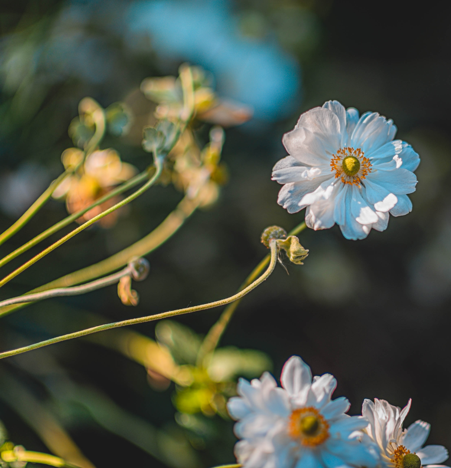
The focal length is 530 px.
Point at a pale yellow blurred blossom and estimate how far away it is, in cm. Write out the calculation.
Pixel: (93, 181)
Opposite edges: (77, 222), (110, 148)
Size in the image = sqrt((110 - 77)^2 + (222 - 148)^2) = 81 px
Real size ≈ 4.1 cm
Distance from the camera = focal length * real size / size in the image = 530 * 4.1 / 81 = 26.8 cm
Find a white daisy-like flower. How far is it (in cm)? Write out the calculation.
Pixel: (346, 171)
Opposite edges: (283, 144), (411, 192)
Size in the image = sqrt((411 - 283)^2 + (192 - 144)^2) = 137 px
Real size ≈ 5.3 cm
Distance from the camera = focal length * real size / size in the image = 530 * 5.3 / 137 = 20.5 cm
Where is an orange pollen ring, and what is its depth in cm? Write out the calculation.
Pixel: (343, 171)
Opposite edges: (332, 156), (367, 174)
Size in the image = sqrt((367 - 332)^2 + (174 - 156)^2) = 39 px
Real size ≈ 1.6 cm
Distance from the camera = focal length * real size / size in the image = 530 * 1.6 / 39 = 21.7 cm
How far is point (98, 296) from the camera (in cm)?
38.0
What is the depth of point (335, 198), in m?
0.20
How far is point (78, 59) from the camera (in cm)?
39.0
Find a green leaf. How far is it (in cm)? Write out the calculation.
Pixel: (237, 364)
Opposite edges: (208, 367), (271, 361)
Size in the image = sqrt((271 - 208)^2 + (367 - 361)^2) = 63 px
Real size ≈ 3.5 cm
Distance from the camera = focal length * real size / size in the image = 530 * 3.5 / 63 = 29.4 cm
